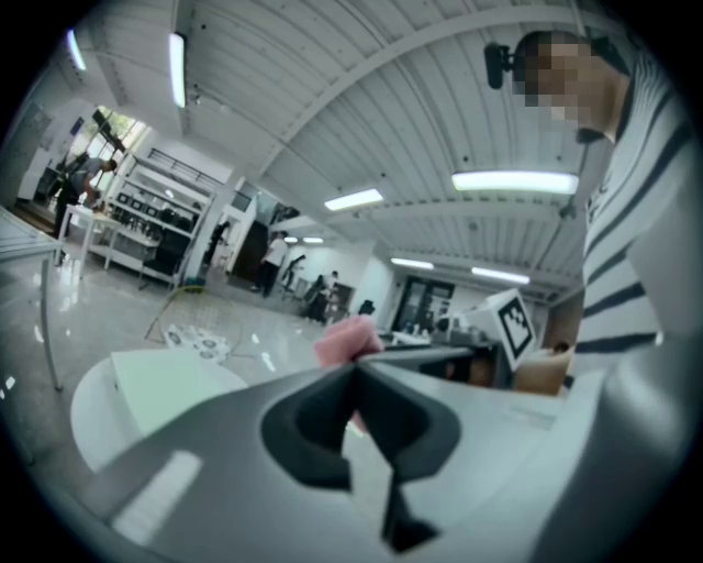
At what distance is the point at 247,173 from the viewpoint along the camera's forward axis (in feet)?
9.066

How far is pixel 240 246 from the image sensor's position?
14.480ft

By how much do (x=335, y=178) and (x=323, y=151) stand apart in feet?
2.007

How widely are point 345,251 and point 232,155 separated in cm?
364.2

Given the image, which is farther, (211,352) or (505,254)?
(505,254)

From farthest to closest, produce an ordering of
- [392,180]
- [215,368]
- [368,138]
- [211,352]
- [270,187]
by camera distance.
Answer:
[270,187] → [392,180] → [368,138] → [211,352] → [215,368]

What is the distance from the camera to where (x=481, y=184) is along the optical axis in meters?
1.272

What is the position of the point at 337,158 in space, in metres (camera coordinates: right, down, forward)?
(-0.236, -1.865, 2.167)

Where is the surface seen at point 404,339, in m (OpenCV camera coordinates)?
(0.739, 0.825, 2.260)

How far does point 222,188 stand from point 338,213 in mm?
2605

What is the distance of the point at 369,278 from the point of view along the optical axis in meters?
4.400

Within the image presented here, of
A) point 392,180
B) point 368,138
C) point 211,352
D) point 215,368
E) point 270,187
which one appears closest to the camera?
point 215,368

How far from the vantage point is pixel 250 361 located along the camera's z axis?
5.159 feet

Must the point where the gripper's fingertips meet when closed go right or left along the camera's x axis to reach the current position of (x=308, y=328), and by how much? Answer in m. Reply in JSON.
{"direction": "left", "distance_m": 1.024}

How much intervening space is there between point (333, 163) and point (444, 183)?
168.6cm

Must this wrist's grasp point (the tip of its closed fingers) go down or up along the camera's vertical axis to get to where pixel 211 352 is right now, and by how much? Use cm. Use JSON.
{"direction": "down", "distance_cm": 34.4}

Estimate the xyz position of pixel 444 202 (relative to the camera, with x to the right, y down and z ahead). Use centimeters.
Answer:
(136.1, -118.7, 216.7)

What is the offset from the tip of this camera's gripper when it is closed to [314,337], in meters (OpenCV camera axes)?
(-0.786, 1.056, 3.091)

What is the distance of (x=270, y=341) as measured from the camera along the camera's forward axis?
2.247 meters

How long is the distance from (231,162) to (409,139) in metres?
3.393

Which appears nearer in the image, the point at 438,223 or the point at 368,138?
the point at 368,138

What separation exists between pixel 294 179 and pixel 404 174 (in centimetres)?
226.5

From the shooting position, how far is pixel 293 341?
2.614 m

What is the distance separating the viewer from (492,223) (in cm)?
208.5

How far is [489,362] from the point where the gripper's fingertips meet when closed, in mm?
122

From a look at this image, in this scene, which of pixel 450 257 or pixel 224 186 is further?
pixel 450 257

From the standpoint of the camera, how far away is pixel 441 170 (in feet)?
5.611
